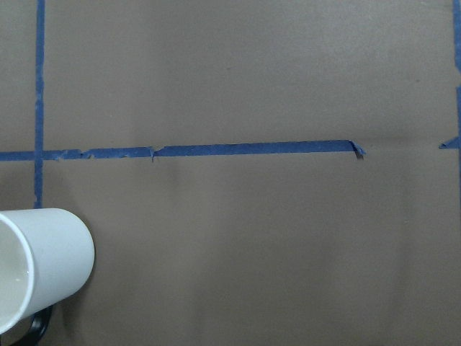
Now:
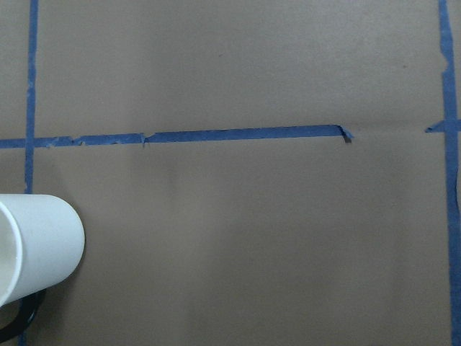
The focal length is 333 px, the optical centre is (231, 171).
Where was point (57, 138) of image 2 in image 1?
[66, 150]
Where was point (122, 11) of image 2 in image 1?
[130, 23]
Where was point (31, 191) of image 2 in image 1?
[41, 204]
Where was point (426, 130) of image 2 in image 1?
[440, 147]
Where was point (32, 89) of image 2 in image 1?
[40, 101]
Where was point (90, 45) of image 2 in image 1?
[98, 56]
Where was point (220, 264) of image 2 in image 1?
[230, 279]
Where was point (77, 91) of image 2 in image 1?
[85, 104]
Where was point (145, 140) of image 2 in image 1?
[154, 154]
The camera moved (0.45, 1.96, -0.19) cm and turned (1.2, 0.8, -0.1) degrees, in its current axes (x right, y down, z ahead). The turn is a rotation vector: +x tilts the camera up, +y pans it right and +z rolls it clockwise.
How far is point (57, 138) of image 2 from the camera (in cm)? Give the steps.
Same point in image 1: (66, 150)
Lens distortion: small
With the camera's turn undone = (66, 150) rotated by (-1.2, -0.8, 0.1) degrees = (60, 157)
Shift in y = 157 - 138 = 19 px
Pixels from centre = 157 - 171 = -14 px
Depth = (focal length · move down - pixels from centre · move ahead) / shift = (333 · 1.96 - (-14) · (-0.19)) / 19 = (652.68 - 2.66) / 19 = 650.02 / 19 = 34.2 cm
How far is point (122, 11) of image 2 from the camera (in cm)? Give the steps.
Same point in image 1: (130, 23)
Lens distortion: small
With the camera's turn undone = (130, 23) rotated by (-1.2, -0.8, 0.1) degrees = (126, 30)
Shift in y = 30 - 11 = 19 px
Pixels from centre = 30 - 171 = -141 px
Depth = (focal length · move down - pixels from centre · move ahead) / shift = (333 · 1.96 - (-141) · (-0.19)) / 19 = (652.68 - 26.79) / 19 = 625.89 / 19 = 32.9 cm
